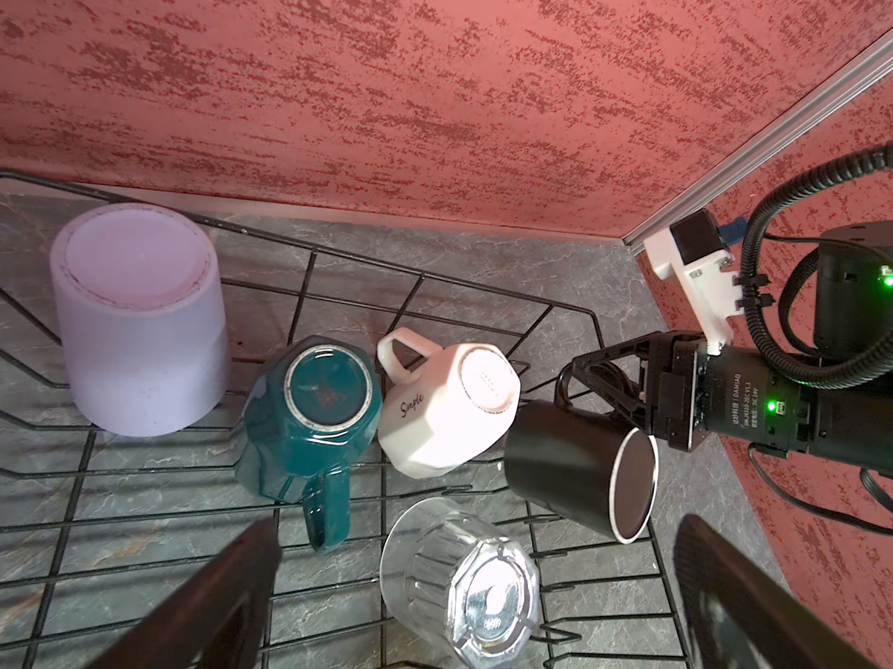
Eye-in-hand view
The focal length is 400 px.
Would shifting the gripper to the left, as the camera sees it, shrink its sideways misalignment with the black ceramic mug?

No

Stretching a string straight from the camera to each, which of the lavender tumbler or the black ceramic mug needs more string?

The black ceramic mug

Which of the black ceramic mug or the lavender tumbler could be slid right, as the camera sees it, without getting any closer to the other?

The black ceramic mug

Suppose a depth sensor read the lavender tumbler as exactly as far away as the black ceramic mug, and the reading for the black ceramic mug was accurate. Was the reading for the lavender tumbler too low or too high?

Too high

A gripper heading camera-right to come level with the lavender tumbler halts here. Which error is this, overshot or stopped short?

Overshot

